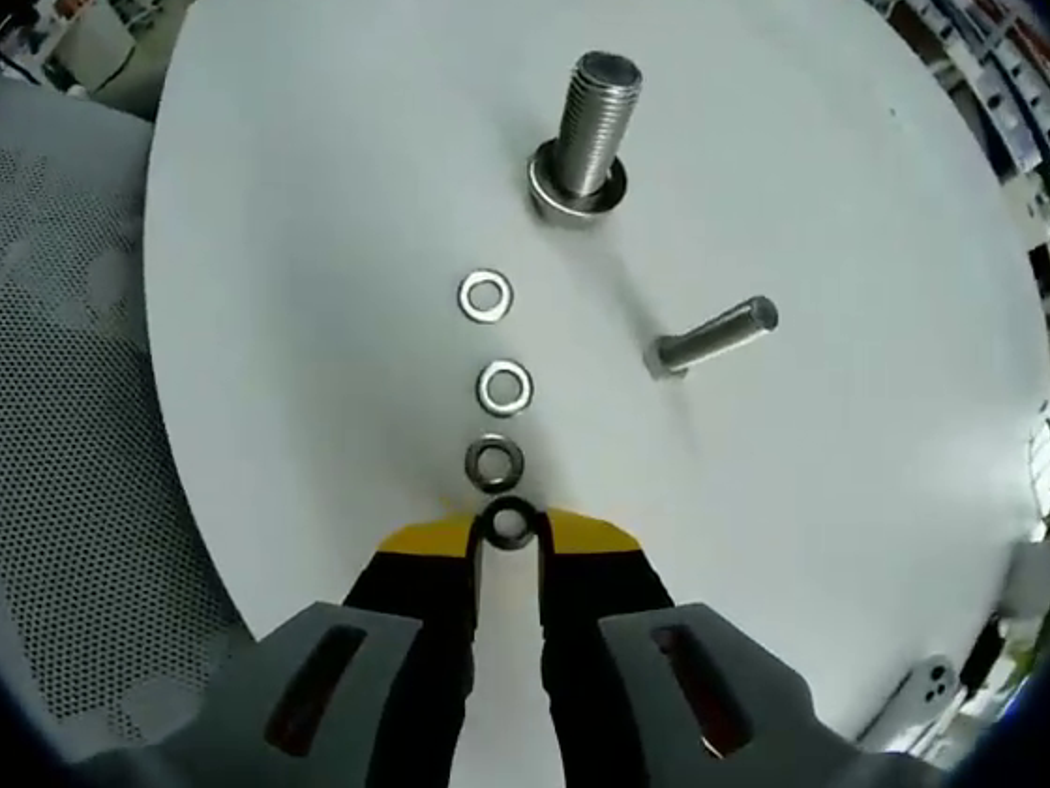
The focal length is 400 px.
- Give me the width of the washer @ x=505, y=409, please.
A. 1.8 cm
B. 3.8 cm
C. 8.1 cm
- A
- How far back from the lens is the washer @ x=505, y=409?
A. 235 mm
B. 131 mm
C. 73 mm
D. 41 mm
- B
